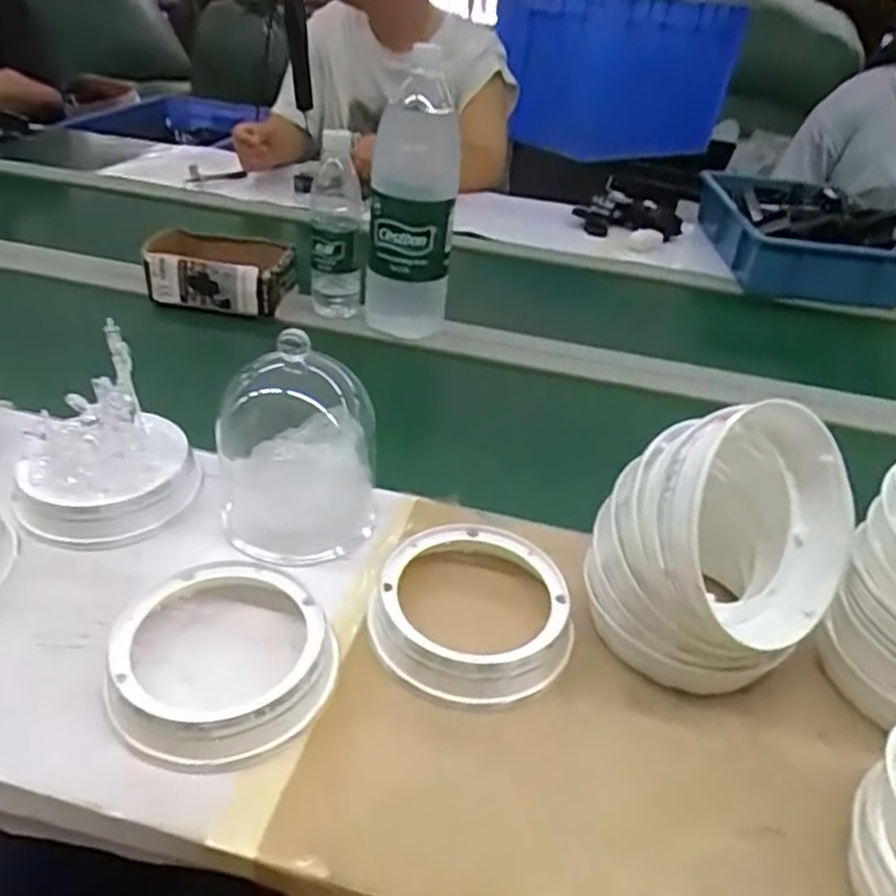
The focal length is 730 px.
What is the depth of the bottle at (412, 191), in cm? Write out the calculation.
Edges: (423, 44), (408, 340)
Physical size: about 34.6 cm
Apparent size = sqrt((423 - 408)^2 + (340 - 44)^2) = 296 px
Distance from the camera = focal length * physical size / apparent size = 730 * 34.6 / 296 = 85.3 cm
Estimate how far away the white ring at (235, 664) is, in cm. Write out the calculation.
Edges: (106, 664), (338, 664)
Physical size: about 15.7 cm
Apparent size = 338 - 106 = 232 px
Distance from the camera = focal length * physical size / apparent size = 730 * 15.7 / 232 = 49.4 cm
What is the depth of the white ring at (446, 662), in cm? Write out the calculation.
Edges: (365, 614), (571, 614)
Physical size: about 15.3 cm
Apparent size = 571 - 365 = 206 px
Distance from the camera = focal length * physical size / apparent size = 730 * 15.3 / 206 = 54.2 cm
